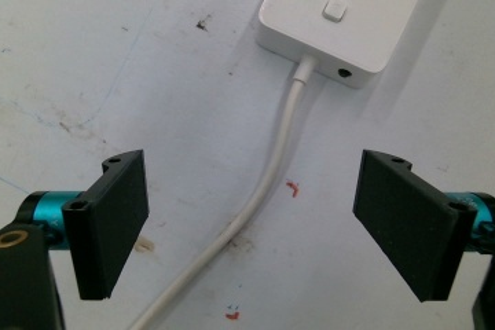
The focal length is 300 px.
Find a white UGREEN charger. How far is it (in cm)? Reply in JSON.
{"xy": [345, 30], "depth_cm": 18.3}
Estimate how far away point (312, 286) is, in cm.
19.9
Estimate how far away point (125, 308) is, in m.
0.20
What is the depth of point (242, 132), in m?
0.21
